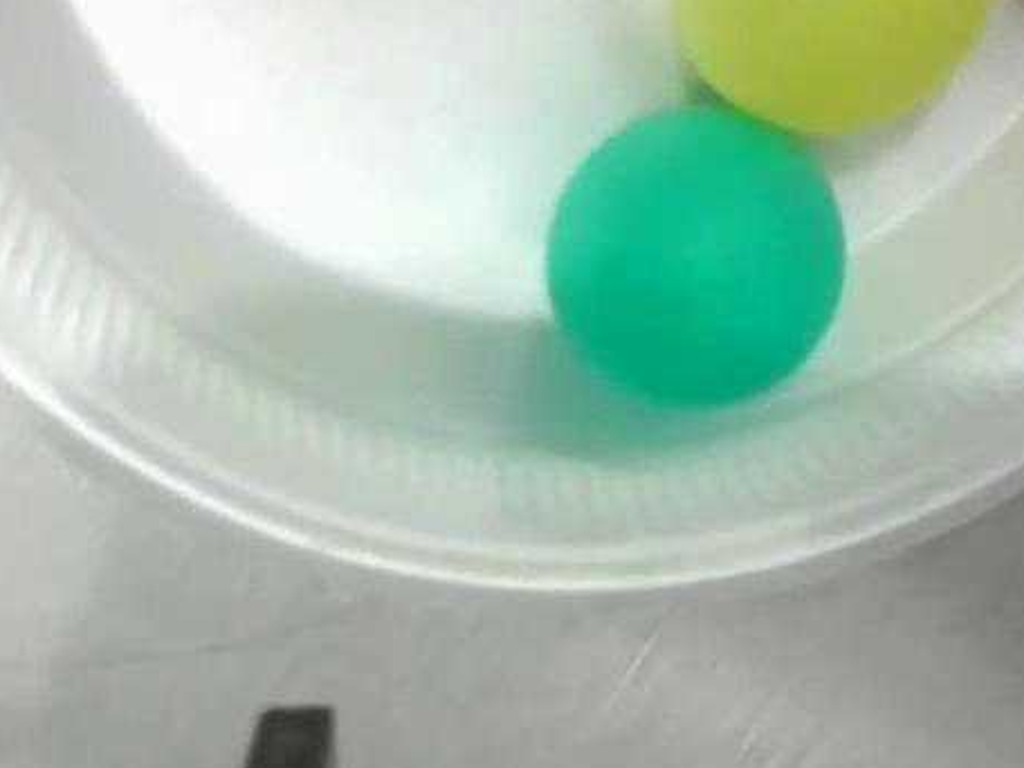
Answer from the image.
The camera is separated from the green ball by 20 cm.
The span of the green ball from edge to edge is 4 cm.
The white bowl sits 22 cm from the camera.
